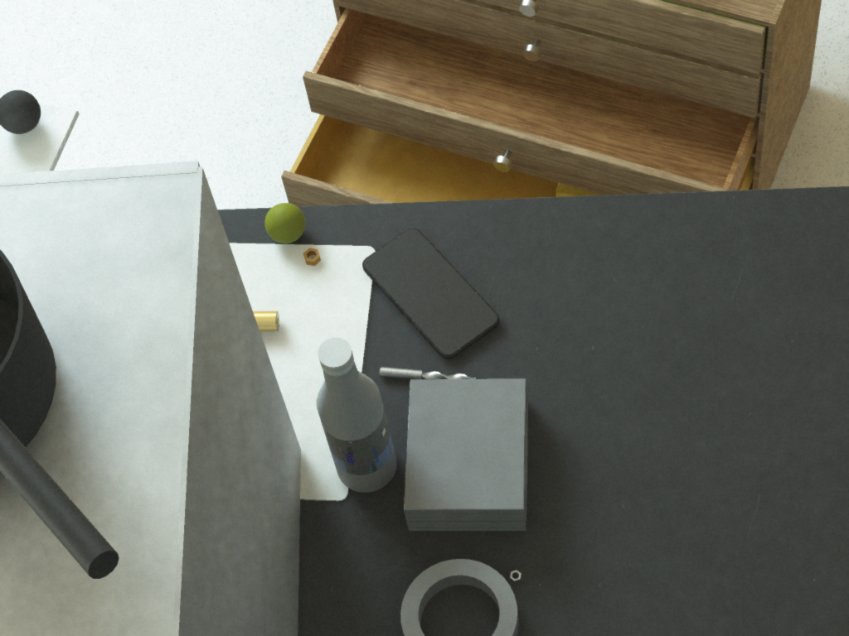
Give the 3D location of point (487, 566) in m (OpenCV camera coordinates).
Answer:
(0.059, 0.233, 1.755)

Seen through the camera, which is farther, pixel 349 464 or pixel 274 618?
pixel 349 464

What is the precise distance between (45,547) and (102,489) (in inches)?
2.19

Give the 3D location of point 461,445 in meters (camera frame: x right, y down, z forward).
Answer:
(0.035, 0.122, 1.791)

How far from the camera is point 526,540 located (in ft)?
5.874

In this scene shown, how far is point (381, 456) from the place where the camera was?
1.782m

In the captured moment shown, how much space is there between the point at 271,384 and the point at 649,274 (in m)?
0.447

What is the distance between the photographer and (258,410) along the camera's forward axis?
1618 mm

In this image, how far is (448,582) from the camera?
5.792 feet

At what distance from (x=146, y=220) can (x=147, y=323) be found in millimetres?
90

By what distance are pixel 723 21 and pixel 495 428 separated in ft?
2.979

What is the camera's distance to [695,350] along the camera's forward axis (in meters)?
1.875

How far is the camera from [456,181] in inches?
112.75

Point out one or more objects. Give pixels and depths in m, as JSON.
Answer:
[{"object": "phone", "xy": [430, 293], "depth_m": 1.926}]

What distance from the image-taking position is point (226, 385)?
1.475 metres

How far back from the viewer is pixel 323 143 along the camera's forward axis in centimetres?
289.5

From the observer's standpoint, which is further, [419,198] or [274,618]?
[419,198]

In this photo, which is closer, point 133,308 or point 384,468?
point 133,308
